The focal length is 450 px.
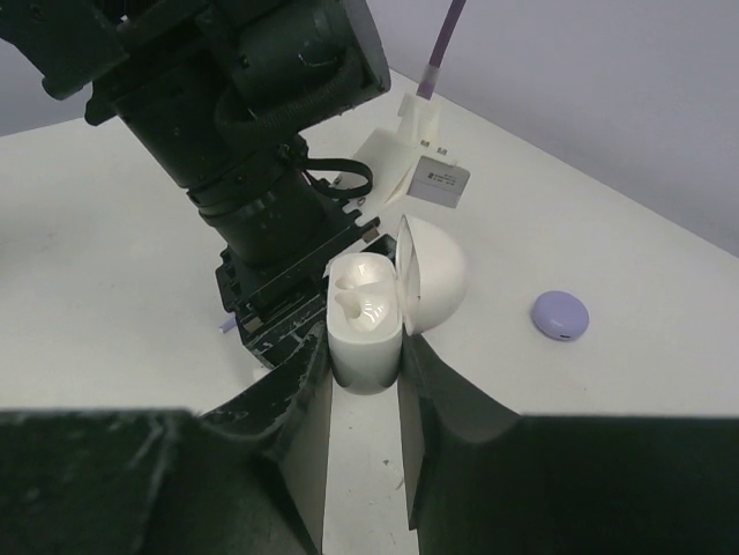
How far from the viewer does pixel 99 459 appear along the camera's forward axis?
0.031 metres

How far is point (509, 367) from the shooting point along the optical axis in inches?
14.83

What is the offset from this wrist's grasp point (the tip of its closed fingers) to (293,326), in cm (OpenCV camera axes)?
(-4.0, 0.7, 9.1)

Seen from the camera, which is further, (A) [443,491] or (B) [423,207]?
(B) [423,207]

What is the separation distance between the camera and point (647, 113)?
0.531 metres

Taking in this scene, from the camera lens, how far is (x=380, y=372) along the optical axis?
0.119 metres

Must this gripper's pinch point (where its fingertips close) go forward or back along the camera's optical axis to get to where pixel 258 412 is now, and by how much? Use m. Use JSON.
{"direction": "back", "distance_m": 0.071}

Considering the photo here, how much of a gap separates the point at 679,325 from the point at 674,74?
0.928 ft

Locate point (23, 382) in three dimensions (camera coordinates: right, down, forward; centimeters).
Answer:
(-25.9, 7.5, 33.1)

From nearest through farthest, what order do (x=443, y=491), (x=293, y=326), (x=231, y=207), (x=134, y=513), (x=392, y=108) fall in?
(x=134, y=513) → (x=443, y=491) → (x=231, y=207) → (x=293, y=326) → (x=392, y=108)

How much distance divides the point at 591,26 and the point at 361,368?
59.5cm

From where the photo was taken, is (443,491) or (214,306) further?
(214,306)

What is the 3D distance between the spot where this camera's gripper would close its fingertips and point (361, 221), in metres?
0.104

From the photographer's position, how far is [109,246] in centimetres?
43.2

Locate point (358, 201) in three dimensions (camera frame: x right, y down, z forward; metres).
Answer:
(-0.007, -0.044, 0.252)

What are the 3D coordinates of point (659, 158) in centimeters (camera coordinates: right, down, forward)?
(35.2, -14.8, 54.2)

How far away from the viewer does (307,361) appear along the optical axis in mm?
108

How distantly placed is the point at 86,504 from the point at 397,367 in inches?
3.89

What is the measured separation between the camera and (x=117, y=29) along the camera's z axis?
0.165 metres

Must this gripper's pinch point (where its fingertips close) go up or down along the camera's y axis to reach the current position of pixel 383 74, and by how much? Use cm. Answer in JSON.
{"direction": "up", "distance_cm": 10.5}

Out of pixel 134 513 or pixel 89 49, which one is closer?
pixel 134 513

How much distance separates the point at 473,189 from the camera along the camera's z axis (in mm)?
551

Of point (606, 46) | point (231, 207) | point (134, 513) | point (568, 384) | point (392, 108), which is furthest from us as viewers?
point (392, 108)

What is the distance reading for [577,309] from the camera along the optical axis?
0.401 metres

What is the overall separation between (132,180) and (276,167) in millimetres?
367

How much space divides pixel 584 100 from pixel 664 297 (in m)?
0.285

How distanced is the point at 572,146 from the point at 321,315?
0.526 metres
